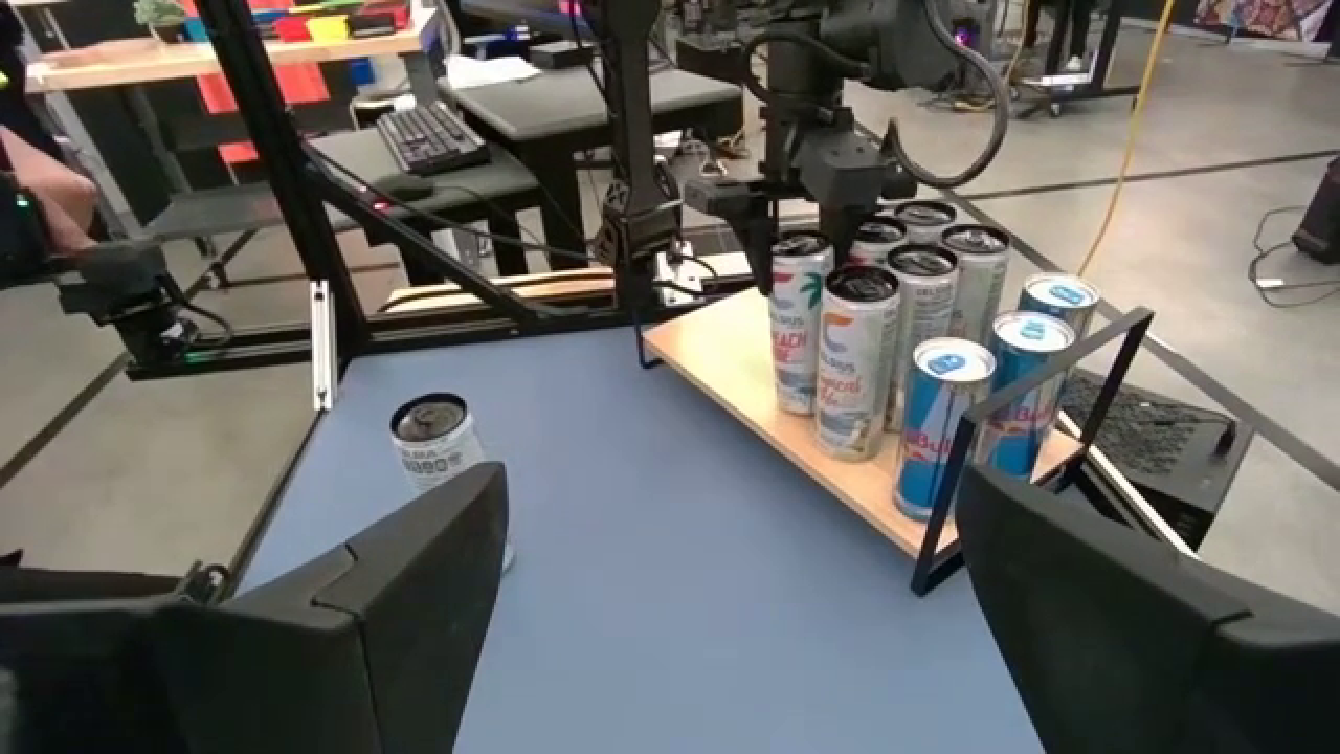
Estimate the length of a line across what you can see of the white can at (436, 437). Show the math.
Physical size ≈ 5.1 cm
Opposite edges: (401, 453), (472, 421)
Size in the image = sqrt((472 - 401)^2 + (453 - 421)^2) = 78 px
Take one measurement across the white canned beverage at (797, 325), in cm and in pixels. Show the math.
Physical size ≈ 16.1 cm
Opposite edges: (791, 411), (805, 231)
Size in the image = sqrt((805 - 791)^2 + (411 - 231)^2) = 181 px
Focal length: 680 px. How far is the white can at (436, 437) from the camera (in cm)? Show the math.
Distance = focal length * physical size / size in the image = 680 * 5.1 / 78 = 44.5 cm
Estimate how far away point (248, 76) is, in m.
0.652
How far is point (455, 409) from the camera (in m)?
0.484
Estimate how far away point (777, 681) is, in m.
0.457
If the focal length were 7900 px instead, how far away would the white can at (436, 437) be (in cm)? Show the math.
Distance = focal length * physical size / size in the image = 7900 * 5.1 / 78 = 516.5 cm
